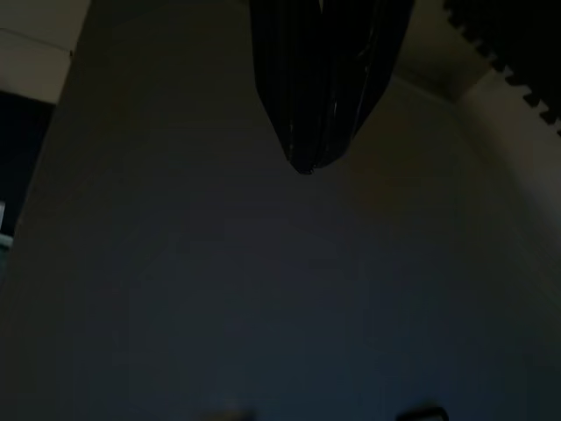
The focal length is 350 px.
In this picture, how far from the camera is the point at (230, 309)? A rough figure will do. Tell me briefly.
Roughly 34 cm from the viewpoint.
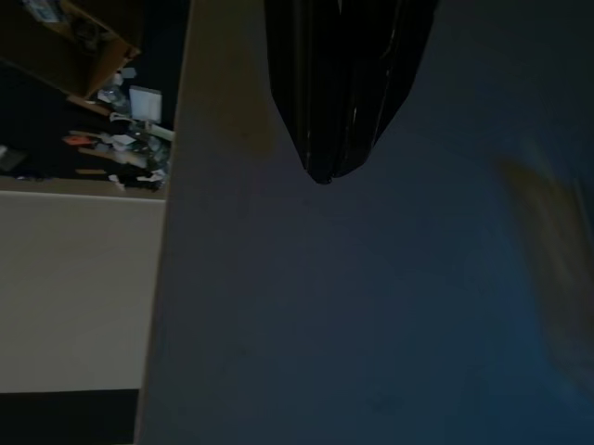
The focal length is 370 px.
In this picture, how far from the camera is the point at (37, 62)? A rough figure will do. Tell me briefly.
Roughly 93 cm from the viewpoint.
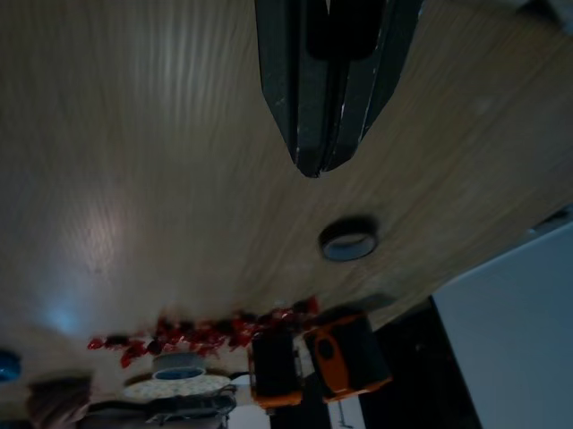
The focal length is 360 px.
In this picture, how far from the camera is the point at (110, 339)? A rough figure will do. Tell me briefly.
Roughly 41 cm from the viewpoint.
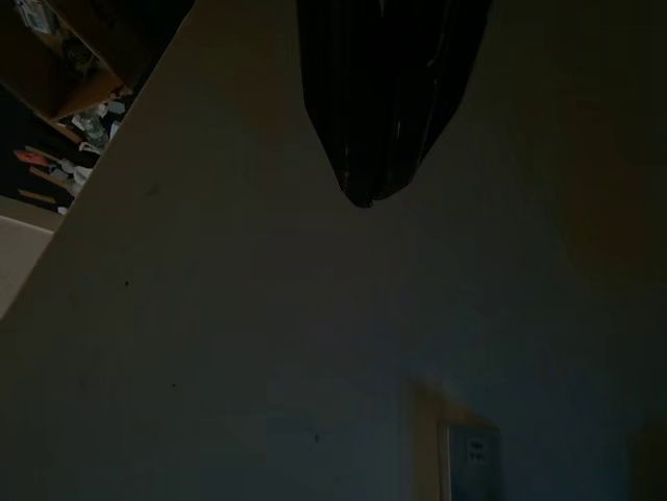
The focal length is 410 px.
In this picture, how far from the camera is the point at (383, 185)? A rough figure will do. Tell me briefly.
Roughly 9 cm from the viewpoint.
